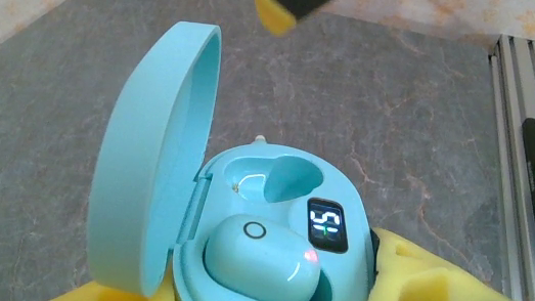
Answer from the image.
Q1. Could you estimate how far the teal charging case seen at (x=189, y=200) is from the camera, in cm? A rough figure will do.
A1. 9 centimeters

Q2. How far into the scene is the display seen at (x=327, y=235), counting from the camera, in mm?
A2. 82 millimeters

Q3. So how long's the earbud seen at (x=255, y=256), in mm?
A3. 20 millimeters

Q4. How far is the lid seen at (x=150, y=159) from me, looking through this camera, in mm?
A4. 51 millimeters

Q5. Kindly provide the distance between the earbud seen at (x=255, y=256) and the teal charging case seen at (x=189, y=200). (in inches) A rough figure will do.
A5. 1 inch

